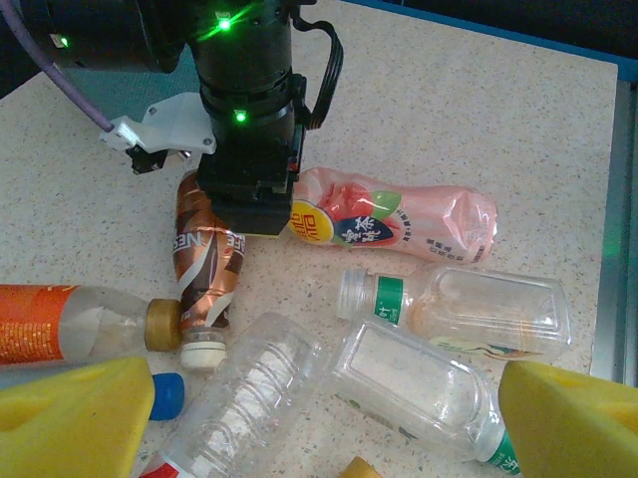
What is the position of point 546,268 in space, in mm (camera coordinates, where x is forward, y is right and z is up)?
(349, 207, -27)

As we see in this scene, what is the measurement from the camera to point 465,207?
0.307 m

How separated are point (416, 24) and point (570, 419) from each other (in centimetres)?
62.8

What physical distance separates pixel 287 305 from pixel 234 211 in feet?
0.322

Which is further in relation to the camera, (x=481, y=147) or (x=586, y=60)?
(x=586, y=60)

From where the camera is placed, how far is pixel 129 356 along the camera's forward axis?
295 millimetres

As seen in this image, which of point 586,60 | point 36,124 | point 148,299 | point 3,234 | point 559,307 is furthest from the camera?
point 586,60

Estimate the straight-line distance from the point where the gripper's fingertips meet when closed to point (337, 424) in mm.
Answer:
213

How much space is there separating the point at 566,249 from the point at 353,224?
21.0 cm

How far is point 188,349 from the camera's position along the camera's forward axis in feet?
0.921

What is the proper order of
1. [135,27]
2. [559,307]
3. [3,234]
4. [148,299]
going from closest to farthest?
[135,27] → [559,307] → [148,299] → [3,234]

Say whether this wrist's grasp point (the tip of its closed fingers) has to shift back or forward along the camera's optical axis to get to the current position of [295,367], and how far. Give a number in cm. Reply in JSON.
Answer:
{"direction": "forward", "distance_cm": 16.5}

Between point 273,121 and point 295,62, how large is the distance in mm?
342

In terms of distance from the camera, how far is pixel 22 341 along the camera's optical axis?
0.261 metres

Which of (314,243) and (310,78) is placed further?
(310,78)

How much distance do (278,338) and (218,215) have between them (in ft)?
0.330

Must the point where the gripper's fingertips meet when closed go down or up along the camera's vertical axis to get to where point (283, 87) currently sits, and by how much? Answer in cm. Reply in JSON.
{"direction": "up", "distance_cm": 12.1}

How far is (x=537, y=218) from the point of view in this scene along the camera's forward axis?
0.380 meters

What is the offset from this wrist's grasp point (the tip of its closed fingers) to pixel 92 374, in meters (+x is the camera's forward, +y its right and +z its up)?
(-0.013, -0.048, 0.006)

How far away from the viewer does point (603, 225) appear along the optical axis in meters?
0.375

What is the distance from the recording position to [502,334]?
267mm

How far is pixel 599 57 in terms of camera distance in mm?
540

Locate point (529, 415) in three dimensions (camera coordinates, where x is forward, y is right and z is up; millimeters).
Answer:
(80, 44, -37)

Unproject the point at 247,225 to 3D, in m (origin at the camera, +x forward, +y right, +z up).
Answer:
(0.300, -0.055, 0.010)

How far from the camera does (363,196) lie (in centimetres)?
31.1

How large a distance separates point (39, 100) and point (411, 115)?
46.5cm
